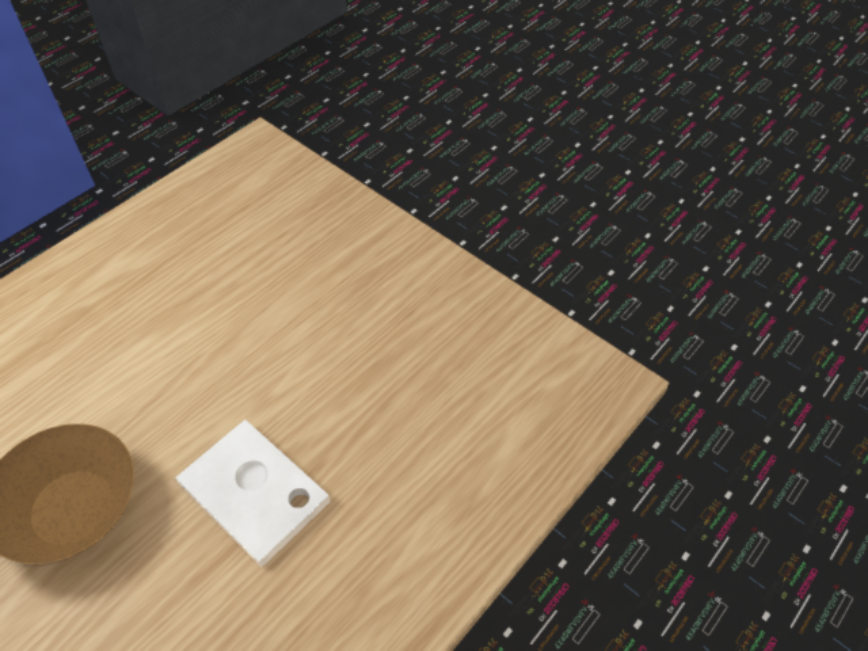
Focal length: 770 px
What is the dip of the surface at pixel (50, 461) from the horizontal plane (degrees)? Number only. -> 46
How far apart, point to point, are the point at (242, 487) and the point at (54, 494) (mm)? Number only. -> 200
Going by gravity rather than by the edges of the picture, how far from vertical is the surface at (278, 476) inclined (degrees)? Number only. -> 90
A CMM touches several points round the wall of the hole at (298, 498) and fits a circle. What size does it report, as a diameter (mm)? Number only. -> 23
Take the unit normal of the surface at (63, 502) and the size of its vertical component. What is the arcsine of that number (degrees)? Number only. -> 90
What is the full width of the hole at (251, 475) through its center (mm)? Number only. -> 36
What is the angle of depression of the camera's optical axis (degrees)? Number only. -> 53
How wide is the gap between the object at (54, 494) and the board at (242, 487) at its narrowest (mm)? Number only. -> 45
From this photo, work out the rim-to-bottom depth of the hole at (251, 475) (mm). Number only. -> 10
